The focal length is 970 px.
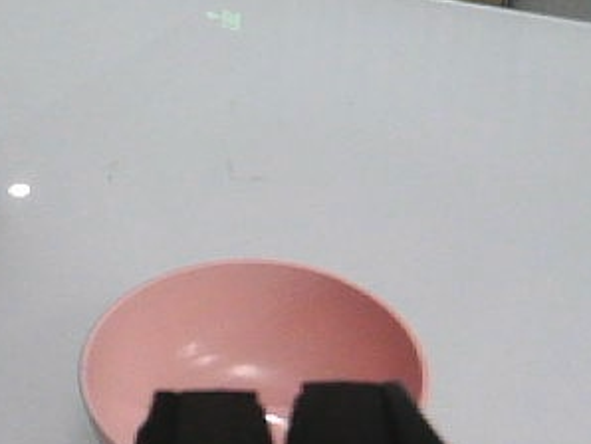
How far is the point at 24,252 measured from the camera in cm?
53.0

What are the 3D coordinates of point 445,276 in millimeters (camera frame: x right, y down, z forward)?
(81, 30, 536)

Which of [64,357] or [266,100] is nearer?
[64,357]

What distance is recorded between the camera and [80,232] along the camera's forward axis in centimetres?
55.0

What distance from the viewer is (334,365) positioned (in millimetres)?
442

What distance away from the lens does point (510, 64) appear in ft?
2.597

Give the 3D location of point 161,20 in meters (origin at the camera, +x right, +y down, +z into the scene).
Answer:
(-0.115, -0.173, 0.832)

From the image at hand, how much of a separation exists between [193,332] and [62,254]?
13.7cm

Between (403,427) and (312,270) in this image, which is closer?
(403,427)

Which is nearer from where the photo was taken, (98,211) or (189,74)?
(98,211)

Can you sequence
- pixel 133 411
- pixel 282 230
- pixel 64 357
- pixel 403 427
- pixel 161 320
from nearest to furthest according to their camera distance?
pixel 403 427 < pixel 133 411 < pixel 161 320 < pixel 64 357 < pixel 282 230

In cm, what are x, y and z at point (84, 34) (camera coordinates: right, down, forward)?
(-17.5, -15.5, 79.8)

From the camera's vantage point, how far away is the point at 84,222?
55.8cm

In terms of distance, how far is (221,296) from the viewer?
1.424 feet

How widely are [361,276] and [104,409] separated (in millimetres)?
205

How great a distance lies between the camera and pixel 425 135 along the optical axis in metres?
0.679

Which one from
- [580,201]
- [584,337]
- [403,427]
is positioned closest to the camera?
[403,427]

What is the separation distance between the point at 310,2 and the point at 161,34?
0.511 ft

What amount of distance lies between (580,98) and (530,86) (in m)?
0.037

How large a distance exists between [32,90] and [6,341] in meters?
0.289

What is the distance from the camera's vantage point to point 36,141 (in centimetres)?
63.8

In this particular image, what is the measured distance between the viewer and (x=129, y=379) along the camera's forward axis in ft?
1.282

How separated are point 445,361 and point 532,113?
298 mm
